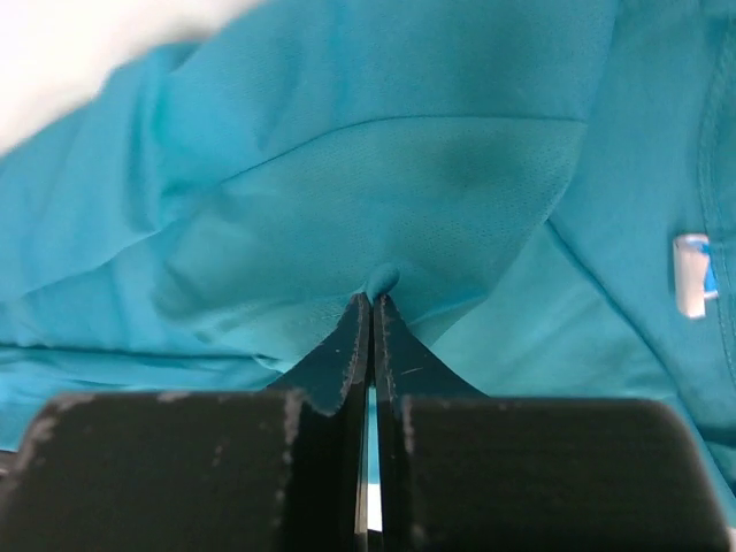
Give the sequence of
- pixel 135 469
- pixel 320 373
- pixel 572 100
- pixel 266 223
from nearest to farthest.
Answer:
pixel 135 469
pixel 320 373
pixel 572 100
pixel 266 223

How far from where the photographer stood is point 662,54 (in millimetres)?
140

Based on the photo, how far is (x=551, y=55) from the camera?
0.474 feet

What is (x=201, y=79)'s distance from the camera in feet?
0.571

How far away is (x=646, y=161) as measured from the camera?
15.4cm

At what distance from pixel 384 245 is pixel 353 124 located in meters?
0.047

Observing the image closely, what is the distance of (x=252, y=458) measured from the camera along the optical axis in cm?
3.0

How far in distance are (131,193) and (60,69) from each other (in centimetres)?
7.0

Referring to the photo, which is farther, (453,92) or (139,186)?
(139,186)

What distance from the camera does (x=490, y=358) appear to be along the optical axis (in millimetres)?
201

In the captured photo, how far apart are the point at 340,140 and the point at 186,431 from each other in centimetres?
15.3

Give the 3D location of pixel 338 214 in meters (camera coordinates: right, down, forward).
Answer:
(-0.014, -0.026, 0.181)

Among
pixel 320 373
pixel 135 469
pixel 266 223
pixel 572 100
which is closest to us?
pixel 135 469

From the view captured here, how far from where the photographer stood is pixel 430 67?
0.510ft

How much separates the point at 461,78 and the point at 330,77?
4.7cm

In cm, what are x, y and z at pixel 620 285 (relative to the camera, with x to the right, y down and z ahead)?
(9.6, 0.3, 17.3)

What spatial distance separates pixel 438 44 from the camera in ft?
0.500

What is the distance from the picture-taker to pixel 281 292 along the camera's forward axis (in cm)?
20.4

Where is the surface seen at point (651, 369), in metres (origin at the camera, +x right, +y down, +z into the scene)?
(0.114, 0.037, 0.183)

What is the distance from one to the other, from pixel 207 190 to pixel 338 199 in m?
0.066

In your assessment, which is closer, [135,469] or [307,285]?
[135,469]

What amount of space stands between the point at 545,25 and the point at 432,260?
8.6cm

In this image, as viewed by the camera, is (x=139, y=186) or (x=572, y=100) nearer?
(x=572, y=100)
